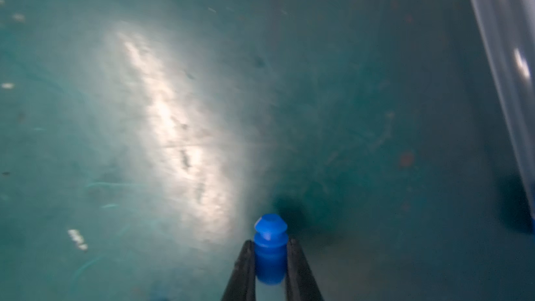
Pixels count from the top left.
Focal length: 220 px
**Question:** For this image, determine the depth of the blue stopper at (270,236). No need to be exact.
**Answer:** 3 inches

